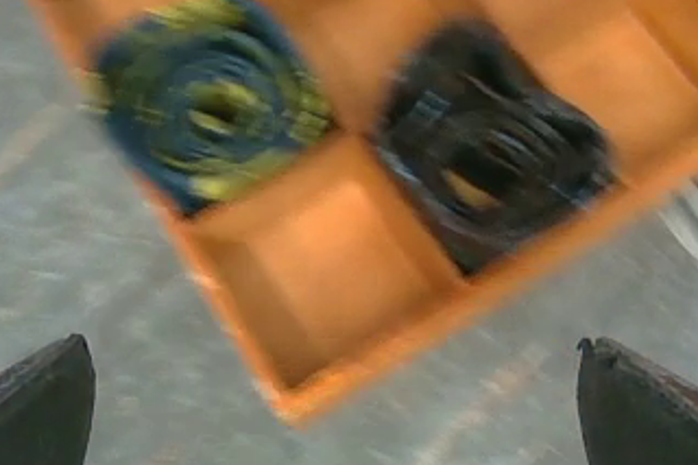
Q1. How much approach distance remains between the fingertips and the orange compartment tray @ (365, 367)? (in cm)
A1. 10.1

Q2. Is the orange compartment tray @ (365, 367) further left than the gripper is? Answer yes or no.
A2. no

